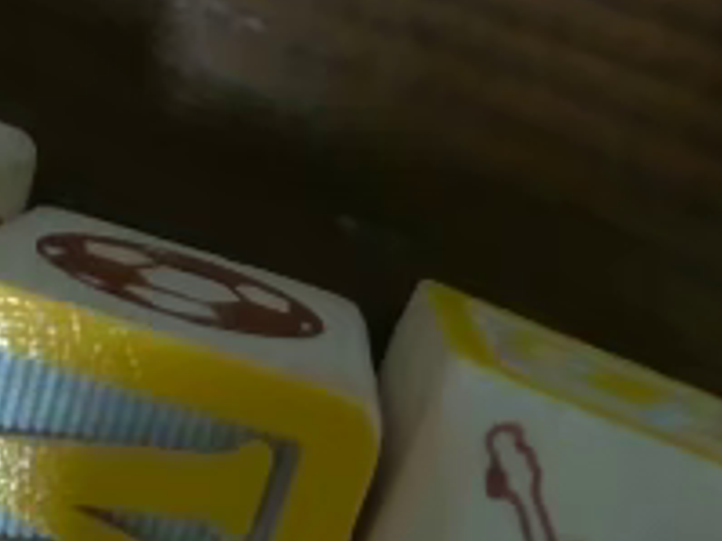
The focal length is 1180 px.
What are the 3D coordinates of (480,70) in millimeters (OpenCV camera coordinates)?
(9, -15, 97)

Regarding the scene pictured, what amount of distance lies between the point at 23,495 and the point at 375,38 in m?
0.05

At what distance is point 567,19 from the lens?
0.317 ft

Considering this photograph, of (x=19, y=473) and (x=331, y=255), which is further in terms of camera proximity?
(x=331, y=255)

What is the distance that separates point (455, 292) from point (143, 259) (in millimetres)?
28

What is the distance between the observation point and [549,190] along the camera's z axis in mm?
99

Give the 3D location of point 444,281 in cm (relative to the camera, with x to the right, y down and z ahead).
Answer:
(0.7, 0.1, 10.0)

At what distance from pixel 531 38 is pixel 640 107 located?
0.40 inches

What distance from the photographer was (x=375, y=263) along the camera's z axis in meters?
0.10

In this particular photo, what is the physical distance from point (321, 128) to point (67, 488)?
4.1cm

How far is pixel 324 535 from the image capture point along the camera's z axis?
0.226ft

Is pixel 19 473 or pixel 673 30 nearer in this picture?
pixel 19 473

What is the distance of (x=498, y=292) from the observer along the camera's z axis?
0.10 m

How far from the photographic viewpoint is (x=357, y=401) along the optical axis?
0.07 meters

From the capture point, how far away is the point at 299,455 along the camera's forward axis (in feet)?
0.22

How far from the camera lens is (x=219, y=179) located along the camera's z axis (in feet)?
0.32

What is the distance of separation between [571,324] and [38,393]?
1.94 inches

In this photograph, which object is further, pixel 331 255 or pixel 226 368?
pixel 331 255

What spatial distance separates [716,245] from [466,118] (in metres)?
0.02

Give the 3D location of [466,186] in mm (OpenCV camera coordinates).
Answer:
(8, -6, 98)

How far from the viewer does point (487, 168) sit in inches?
3.87
